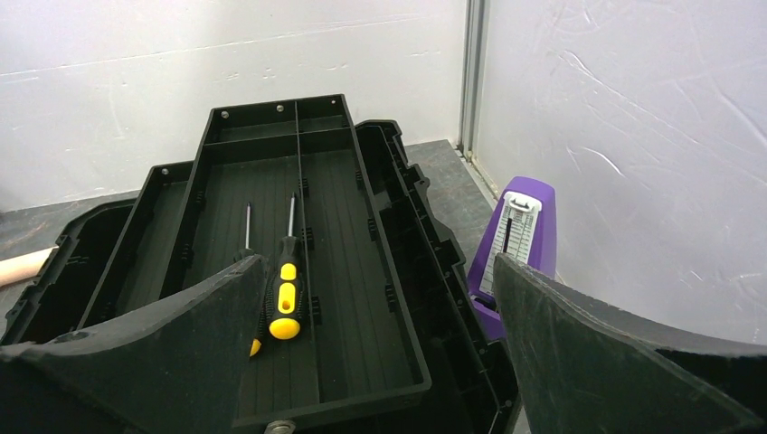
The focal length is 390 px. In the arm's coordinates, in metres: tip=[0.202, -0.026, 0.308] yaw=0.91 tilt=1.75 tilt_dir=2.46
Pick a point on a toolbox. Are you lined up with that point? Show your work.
Toolbox: pixel (390, 365)
Going straight down, the gripper lands at: (396, 394)
Error right in the image ≈ -0.003 m
Error up in the image ≈ 0.017 m
Image right, in the arm's axes = (cos(yaw), sin(yaw)) = (cos(0.91), sin(0.91)) = (0.614, 0.790)
Image up, in the arm's axes = (-sin(yaw), cos(yaw)) = (-0.790, 0.614)
Move = error right · image right + error up · image up = -0.003 · (0.614, 0.790) + 0.017 · (-0.790, 0.614) = (-0.015, 0.008) m
New position = tip + move = (0.202, -0.026) + (-0.015, 0.008) = (0.187, -0.018) m
Length of the move = √((-0.015)² + 0.008²) = 0.017 m
Lined up (within 0.02 m)? 0.017 < 0.02, so yes
